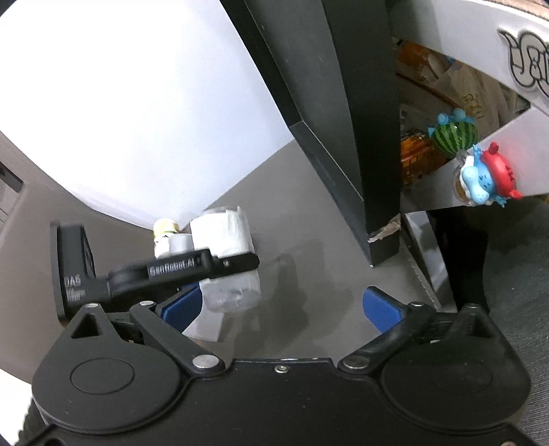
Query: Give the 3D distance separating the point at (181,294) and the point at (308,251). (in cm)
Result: Best guess: 26.5 cm.
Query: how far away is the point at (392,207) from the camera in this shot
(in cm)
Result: Roughly 20.8 cm from the viewpoint.
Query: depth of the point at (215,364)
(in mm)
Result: Approximately 56 mm.
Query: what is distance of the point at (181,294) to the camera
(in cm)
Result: It's 11.0 cm away.
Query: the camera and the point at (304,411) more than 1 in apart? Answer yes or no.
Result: yes
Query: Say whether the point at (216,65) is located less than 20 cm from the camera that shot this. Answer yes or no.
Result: no
